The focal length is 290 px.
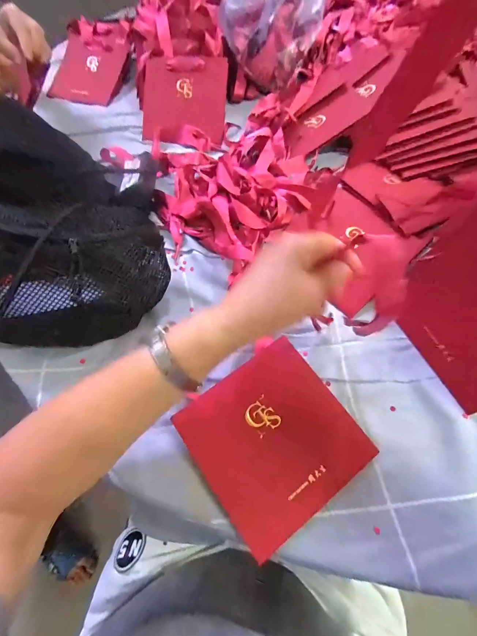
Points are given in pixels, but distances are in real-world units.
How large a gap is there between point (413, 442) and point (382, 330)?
11.7cm

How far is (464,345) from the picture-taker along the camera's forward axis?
0.908 feet

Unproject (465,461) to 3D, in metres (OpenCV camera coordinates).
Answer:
(0.208, 0.132, 0.265)

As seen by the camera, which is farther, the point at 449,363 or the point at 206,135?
the point at 206,135

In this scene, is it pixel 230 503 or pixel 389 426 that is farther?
pixel 389 426

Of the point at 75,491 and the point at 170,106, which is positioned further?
the point at 170,106

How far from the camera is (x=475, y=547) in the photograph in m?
0.236

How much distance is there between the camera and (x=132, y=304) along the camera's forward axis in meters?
0.319

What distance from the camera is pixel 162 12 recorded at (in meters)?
0.494

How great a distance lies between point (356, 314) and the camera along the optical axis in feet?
1.097

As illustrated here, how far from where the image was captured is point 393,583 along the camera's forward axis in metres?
0.231

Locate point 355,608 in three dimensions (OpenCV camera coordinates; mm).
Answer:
(141, 348, 346)

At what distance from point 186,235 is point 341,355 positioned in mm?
249

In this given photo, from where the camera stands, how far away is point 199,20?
1.657 feet

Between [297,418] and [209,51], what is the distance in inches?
23.27

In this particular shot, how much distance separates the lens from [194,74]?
19.26 inches

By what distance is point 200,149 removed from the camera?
482 mm

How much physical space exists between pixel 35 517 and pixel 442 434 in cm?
34.2

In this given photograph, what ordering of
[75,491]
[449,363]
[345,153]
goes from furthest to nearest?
[345,153] > [449,363] > [75,491]

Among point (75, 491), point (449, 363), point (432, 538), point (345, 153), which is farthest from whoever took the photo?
point (345, 153)

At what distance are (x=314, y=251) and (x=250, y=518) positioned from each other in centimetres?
22.9

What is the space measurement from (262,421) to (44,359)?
0.242m

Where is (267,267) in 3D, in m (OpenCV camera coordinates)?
(0.021, -0.036, 0.207)
